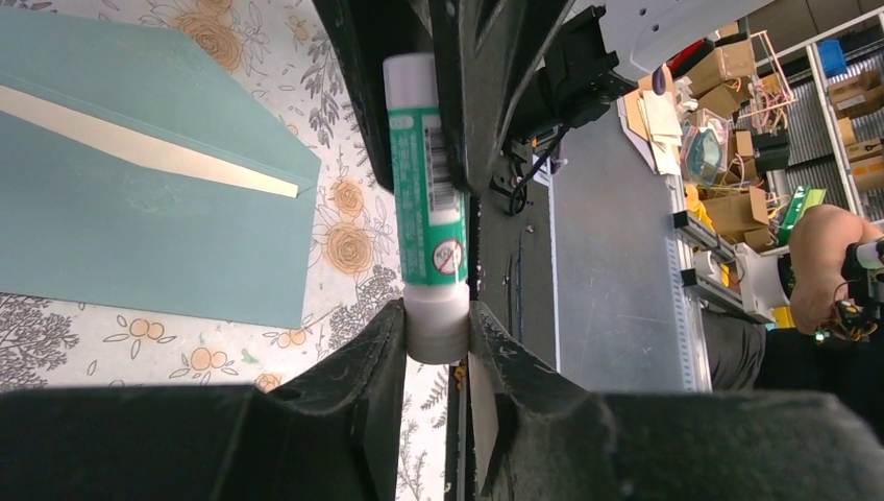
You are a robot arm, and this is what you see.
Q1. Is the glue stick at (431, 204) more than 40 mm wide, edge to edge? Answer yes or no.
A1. no

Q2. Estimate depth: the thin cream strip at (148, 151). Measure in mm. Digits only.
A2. 265

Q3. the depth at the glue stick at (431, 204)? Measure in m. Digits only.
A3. 0.115

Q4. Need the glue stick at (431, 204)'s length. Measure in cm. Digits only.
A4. 8.3

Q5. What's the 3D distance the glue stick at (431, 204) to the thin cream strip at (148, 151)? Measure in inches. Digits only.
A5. 9.2

